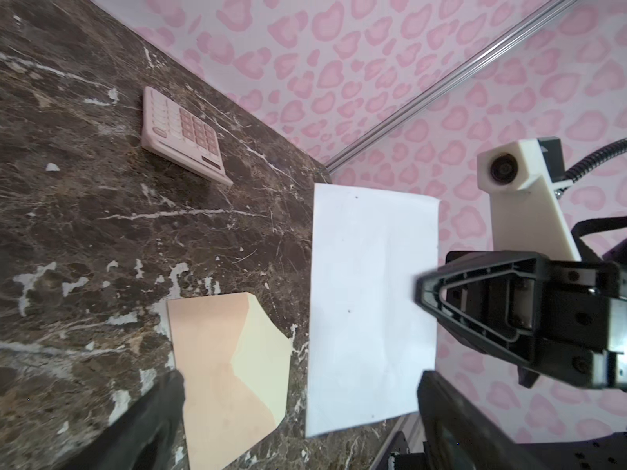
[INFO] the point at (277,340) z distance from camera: 37.9 centimetres
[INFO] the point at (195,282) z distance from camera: 31.3 centimetres
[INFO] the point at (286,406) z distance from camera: 35.0 centimetres
